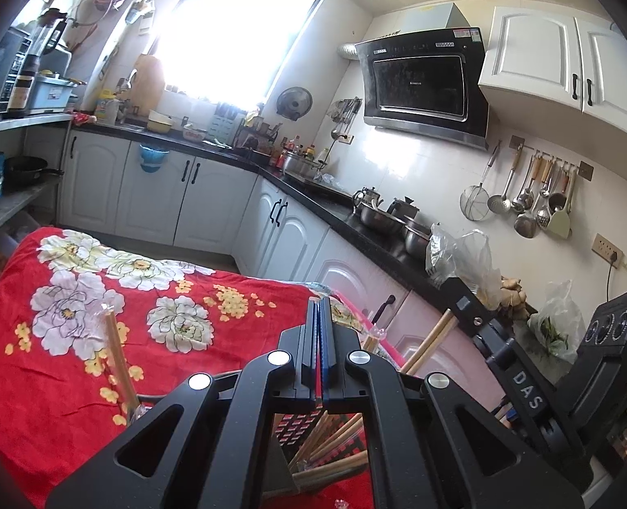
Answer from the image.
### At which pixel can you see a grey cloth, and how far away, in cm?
I can't tell, because I don't see any grey cloth.

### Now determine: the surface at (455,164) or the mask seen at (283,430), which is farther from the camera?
I don't see any mask in this image.

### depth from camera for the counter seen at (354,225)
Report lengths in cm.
The depth of the counter seen at (354,225) is 80.1 cm.

